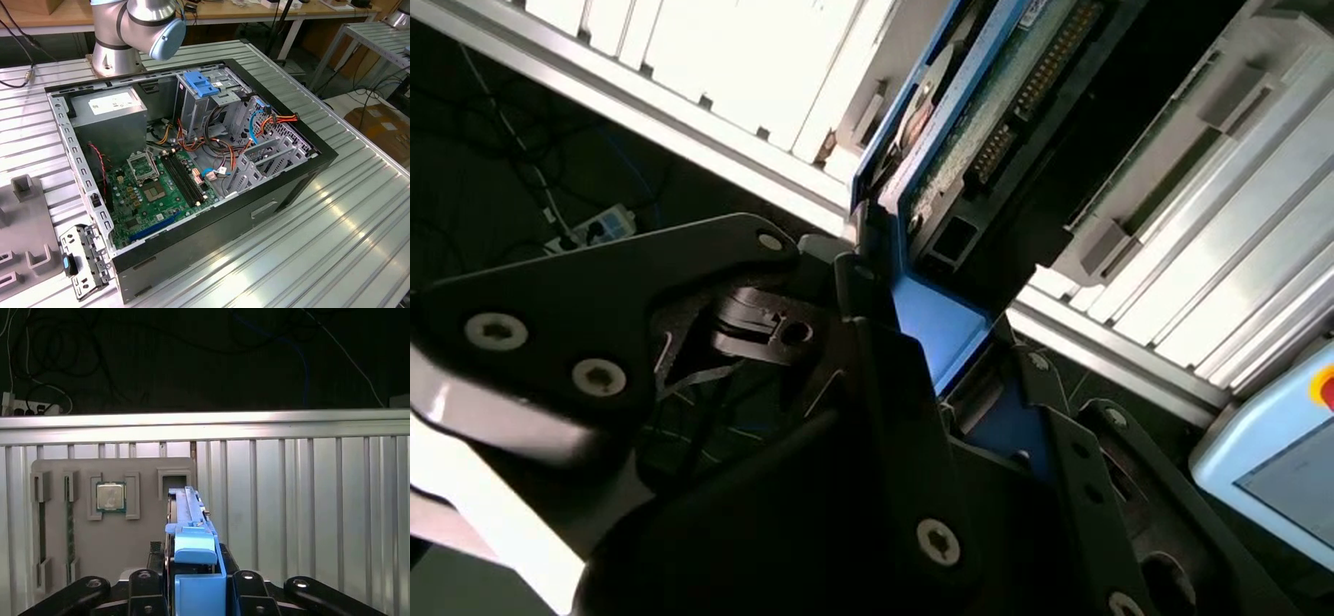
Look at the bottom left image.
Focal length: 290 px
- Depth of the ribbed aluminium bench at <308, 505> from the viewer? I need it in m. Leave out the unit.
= 0.396
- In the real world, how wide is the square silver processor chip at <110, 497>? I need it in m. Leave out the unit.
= 0.036
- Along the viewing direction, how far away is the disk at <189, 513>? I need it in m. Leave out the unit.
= 0.169
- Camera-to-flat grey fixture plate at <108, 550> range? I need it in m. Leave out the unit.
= 0.371
